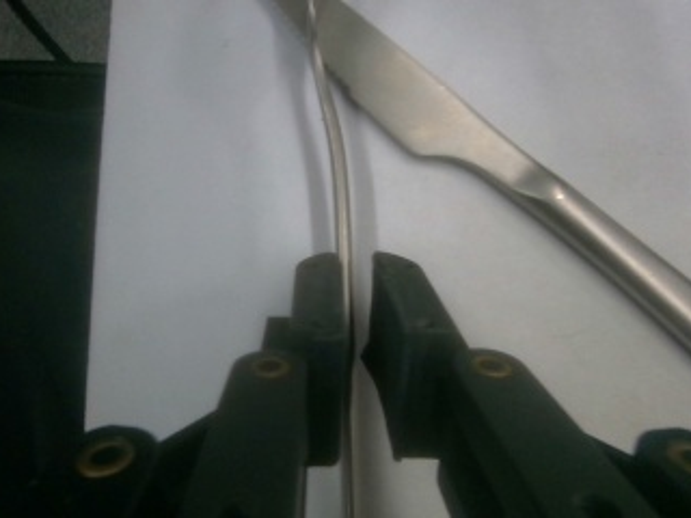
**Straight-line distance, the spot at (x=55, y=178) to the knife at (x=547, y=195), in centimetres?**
17.7

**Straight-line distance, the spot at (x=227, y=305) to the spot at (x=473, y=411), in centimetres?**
7.3

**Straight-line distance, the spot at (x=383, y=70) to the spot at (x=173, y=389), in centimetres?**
10.5

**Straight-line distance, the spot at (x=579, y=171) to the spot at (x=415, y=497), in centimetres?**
9.6

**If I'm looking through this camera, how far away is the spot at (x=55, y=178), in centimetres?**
17.9

